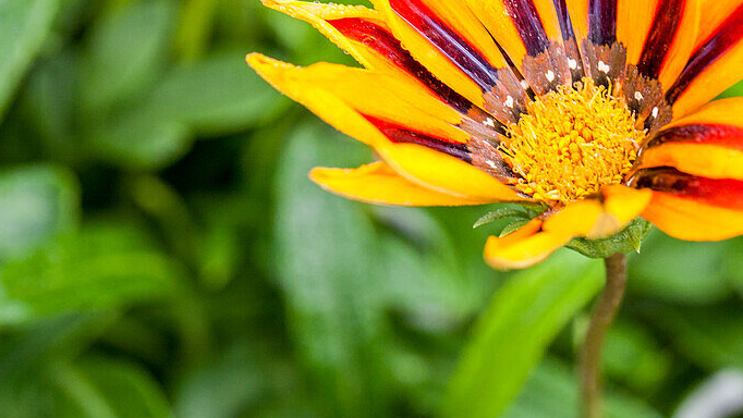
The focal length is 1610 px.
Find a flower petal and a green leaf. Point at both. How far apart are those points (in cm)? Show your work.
Flower petal: pixel (389, 124), depth ≈ 20.2 cm
Green leaf: pixel (332, 280), depth ≈ 29.2 cm
Offset across the image ≈ 3.5 cm
Depth offset = 29.2 - 20.2 = 9.0 cm
Distance = sqrt(offset across the image^2 + depth offset^2) = sqrt(3.5^2 + 9.0^2) = 9.7 cm
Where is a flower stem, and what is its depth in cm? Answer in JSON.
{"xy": [596, 348], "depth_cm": 23.0}
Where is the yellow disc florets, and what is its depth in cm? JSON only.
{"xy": [572, 143], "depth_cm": 22.1}
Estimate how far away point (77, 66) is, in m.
0.353
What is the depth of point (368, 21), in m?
0.204
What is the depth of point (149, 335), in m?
0.353
